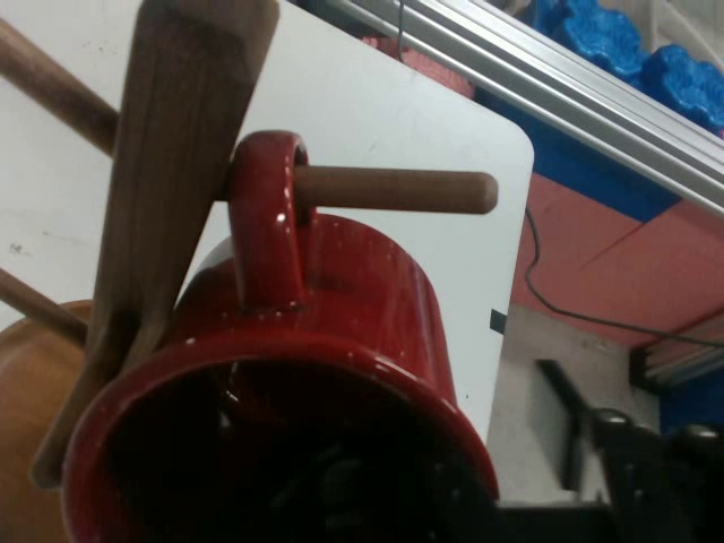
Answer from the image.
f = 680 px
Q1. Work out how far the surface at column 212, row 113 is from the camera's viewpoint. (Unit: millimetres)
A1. ~128 millimetres

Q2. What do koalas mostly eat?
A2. Koalas mostly eat eucalyptus leaves.

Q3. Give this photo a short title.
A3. Red mug with wooden pieces

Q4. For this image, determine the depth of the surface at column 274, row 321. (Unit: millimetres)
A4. ~145 millimetres

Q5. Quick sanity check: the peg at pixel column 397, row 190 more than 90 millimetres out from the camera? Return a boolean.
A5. true

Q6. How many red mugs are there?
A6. There is one red mug.

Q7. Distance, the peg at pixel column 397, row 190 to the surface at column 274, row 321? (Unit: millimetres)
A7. ~38 millimetres

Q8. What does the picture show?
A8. A shiny red mug sits by a white tabletop with a wooden rod through its handle, next to a flat wooden piece, with blue objects and a metal rail in the background.

